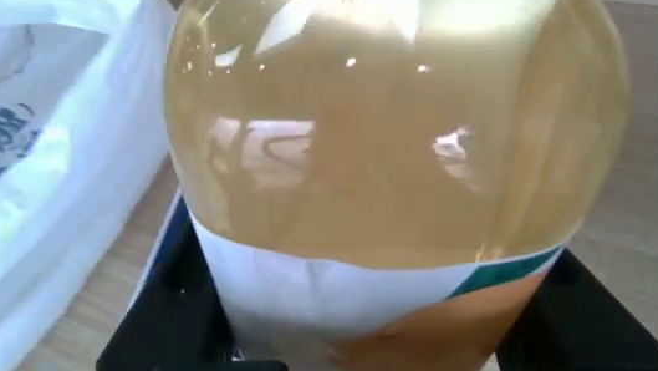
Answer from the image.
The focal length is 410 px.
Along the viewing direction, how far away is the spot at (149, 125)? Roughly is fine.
12 inches
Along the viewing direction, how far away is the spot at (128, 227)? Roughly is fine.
12 inches
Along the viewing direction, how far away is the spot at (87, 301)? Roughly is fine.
11 inches
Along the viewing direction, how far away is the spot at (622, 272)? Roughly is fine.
10 inches
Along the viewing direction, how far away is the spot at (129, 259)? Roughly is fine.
12 inches
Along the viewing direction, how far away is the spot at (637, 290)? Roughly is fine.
10 inches
